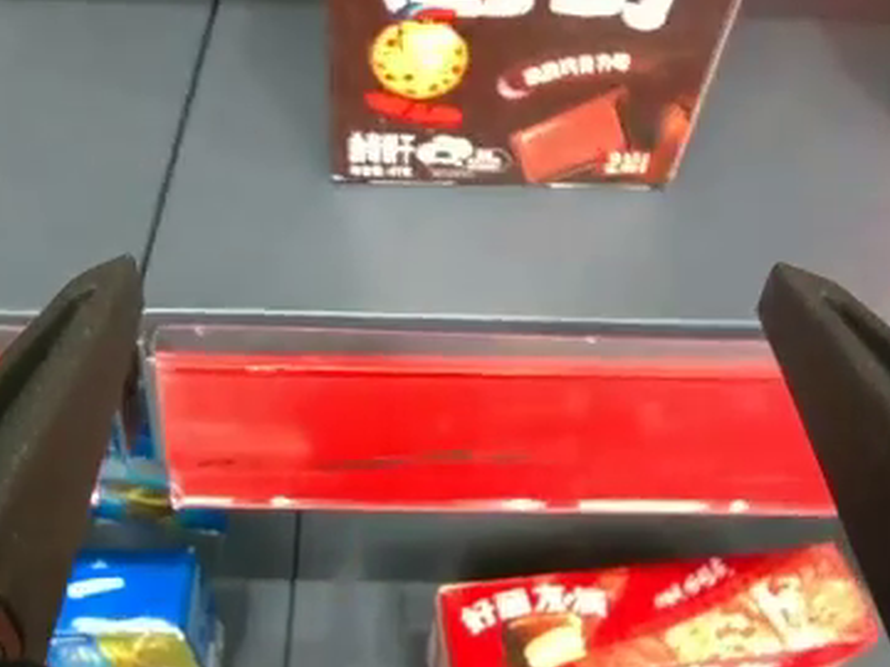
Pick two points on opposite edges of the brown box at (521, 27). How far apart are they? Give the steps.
Actual size ≈ 9.2 cm
Opposite edges: (330, 27), (730, 27)
Size in pixels = 730 − 330 = 400 px
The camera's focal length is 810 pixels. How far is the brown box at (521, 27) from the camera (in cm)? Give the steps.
Distance = focal length × actual size ÷ size in pixels = 810 × 9.2 ÷ 400 = 18.6 cm
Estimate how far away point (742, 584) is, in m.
0.444
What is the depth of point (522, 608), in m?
0.436
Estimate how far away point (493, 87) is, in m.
0.197
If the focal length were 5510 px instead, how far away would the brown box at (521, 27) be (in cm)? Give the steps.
Distance = focal length × actual size ÷ size in pixels = 5510 × 9.2 ÷ 400 = 126.7 cm
